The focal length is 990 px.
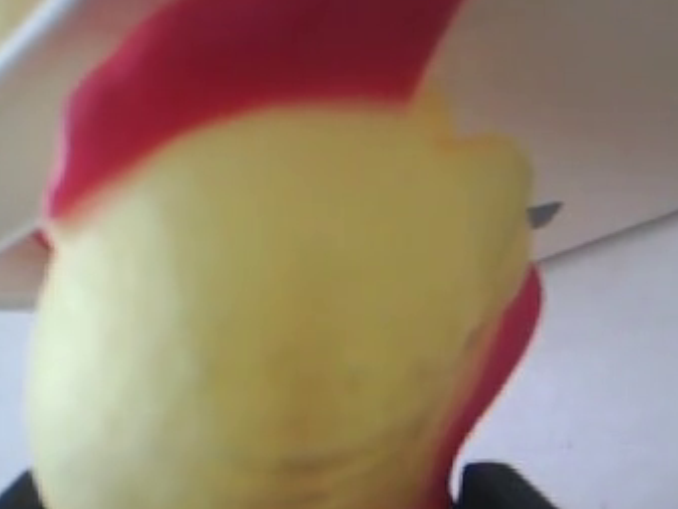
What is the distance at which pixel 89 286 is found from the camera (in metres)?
0.088

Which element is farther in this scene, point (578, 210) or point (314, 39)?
point (578, 210)

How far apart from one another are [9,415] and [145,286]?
0.932ft

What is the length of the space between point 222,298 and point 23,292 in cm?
8.3

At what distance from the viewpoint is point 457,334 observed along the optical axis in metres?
0.095

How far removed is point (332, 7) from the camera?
87mm

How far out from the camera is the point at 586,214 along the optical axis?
0.187 meters

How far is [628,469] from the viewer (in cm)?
19.7

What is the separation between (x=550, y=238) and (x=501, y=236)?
10.1cm

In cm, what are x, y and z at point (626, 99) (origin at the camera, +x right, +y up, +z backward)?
(4.2, 2.2, -14.9)

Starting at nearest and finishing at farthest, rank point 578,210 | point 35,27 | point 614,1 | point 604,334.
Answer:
point 35,27 < point 614,1 < point 578,210 < point 604,334

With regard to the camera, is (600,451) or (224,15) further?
(600,451)

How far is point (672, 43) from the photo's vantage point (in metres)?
0.141

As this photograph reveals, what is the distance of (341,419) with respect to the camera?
89 millimetres

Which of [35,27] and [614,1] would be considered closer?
[35,27]

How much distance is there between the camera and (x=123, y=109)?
0.085 m

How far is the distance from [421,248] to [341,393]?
0.050 feet

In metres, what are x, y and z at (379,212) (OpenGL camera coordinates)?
(0.004, 0.004, -0.090)

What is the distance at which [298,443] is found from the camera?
0.088m

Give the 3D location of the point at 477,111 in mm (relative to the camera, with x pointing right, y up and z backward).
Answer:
(18, 19, -132)

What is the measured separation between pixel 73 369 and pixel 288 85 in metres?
0.032

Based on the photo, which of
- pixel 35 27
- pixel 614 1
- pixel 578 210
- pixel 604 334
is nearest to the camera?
pixel 35 27
